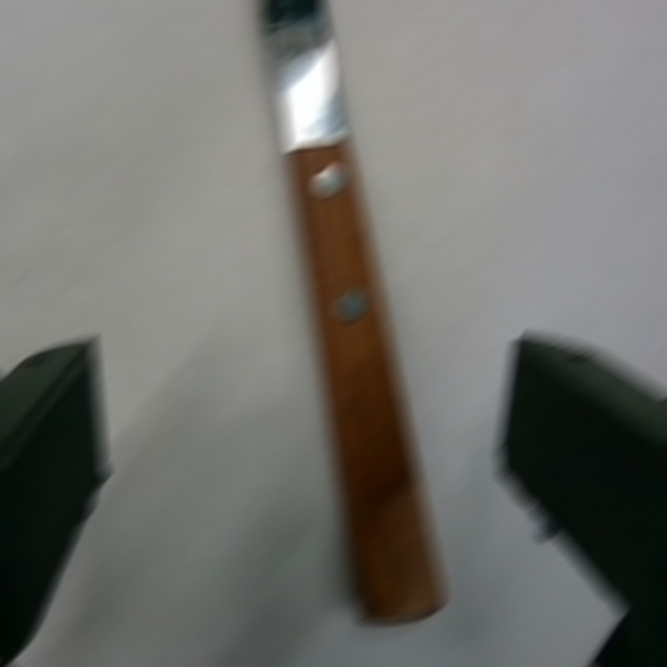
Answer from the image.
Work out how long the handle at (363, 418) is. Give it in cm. About 9.7 cm.
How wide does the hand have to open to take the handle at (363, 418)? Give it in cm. About 1.4 cm.
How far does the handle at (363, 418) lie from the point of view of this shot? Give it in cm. About 11.8 cm.
